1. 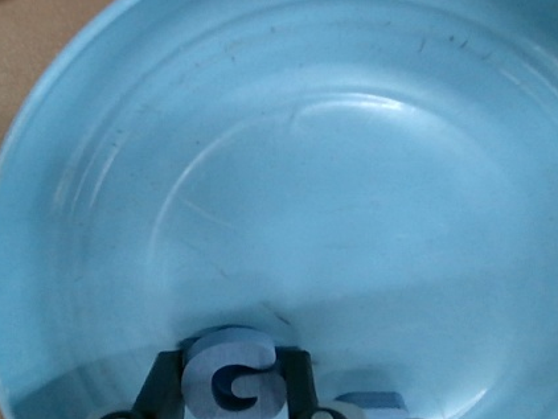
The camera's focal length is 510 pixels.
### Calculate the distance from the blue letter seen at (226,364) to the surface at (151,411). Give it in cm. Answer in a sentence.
From the blue letter seen at (226,364) to the surface at (151,411) it is 3.0 cm.

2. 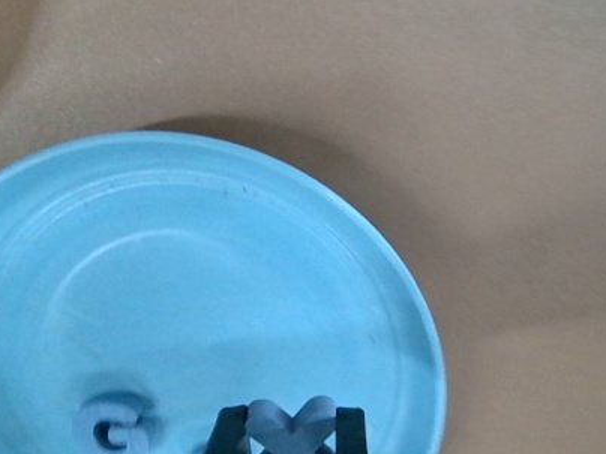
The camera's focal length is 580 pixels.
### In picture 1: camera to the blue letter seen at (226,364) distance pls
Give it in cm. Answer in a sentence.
The depth at the blue letter seen at (226,364) is 14.9 cm.

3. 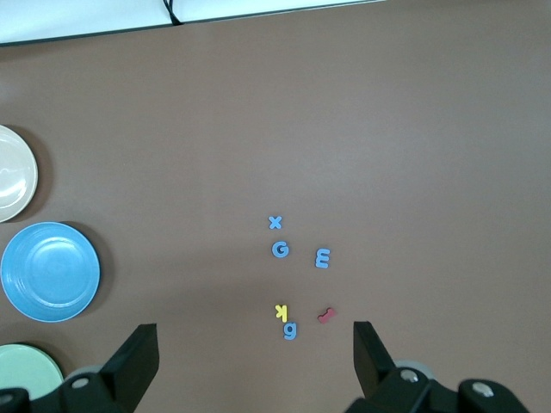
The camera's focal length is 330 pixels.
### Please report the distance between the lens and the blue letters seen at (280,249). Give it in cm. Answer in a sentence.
The z-distance from the camera to the blue letters seen at (280,249) is 64.9 cm.

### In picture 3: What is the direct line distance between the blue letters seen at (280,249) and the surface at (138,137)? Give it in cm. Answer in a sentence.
A straight line from the blue letters seen at (280,249) to the surface at (138,137) would be 35.8 cm long.

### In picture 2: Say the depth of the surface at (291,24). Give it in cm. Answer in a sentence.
The distance from the camera to the surface at (291,24) is 19.6 cm.

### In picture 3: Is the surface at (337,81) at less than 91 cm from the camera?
Yes.

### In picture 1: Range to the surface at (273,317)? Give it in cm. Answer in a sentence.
The z-distance from the camera to the surface at (273,317) is 15.8 cm.

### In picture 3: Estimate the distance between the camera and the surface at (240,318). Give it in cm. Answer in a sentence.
The distance between the lens and the surface at (240,318) is 65.9 cm.

